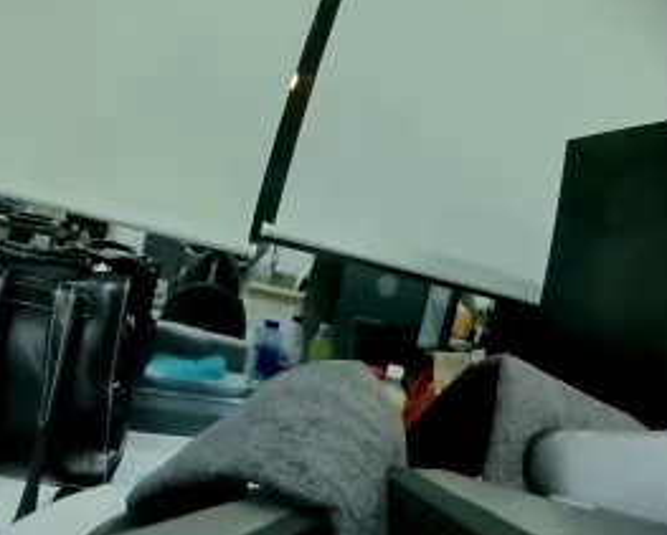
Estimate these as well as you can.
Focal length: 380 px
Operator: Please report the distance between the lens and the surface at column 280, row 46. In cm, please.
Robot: Roughly 58.3 centimeters from the viewpoint.
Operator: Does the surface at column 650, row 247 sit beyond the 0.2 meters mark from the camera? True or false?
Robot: true
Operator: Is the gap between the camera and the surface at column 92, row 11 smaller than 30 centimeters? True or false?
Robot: false
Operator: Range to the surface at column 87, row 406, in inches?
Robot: 17.3 inches or so.
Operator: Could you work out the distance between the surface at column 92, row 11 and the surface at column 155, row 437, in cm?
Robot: They're about 70.0 centimeters apart.
